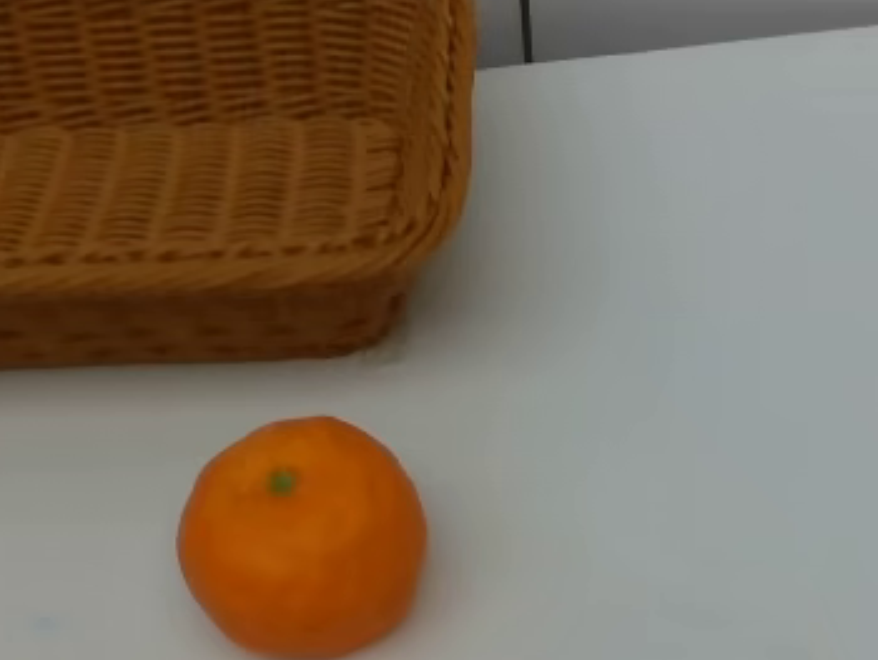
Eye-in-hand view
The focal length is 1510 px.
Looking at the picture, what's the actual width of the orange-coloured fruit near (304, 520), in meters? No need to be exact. 0.07
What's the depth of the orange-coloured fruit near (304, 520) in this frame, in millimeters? 418
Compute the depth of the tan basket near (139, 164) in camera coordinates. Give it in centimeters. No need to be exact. 63
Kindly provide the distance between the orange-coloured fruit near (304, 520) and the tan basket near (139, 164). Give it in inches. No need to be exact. 11
